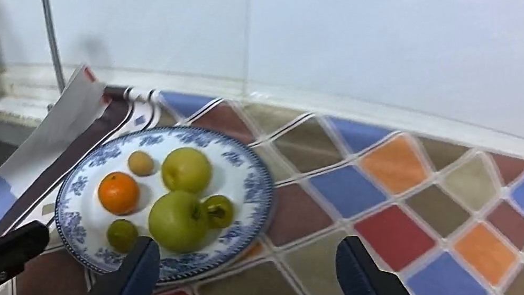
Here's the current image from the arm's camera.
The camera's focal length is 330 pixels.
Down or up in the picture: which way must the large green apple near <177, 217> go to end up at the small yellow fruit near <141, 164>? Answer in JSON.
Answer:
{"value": "up"}
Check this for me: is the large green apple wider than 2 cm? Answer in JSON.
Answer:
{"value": true}
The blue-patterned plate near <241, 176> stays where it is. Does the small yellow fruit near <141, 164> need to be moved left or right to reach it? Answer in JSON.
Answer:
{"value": "right"}
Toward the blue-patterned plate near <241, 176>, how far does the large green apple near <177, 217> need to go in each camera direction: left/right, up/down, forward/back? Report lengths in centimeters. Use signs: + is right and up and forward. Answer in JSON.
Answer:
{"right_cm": 4.8, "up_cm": 2.5, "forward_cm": 9.6}
